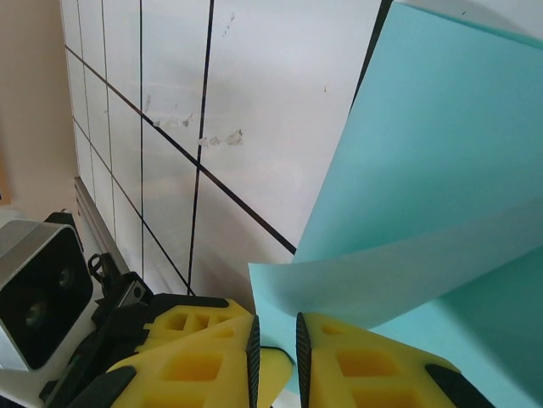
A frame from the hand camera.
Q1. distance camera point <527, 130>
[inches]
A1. Roughly 2.9 in.

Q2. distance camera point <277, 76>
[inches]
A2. Roughly 5.3 in.

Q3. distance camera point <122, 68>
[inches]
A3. Roughly 11.2 in.

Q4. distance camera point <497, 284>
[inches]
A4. Roughly 3.2 in.

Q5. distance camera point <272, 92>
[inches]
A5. Roughly 5.4 in.

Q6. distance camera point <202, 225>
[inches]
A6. Roughly 8.4 in.

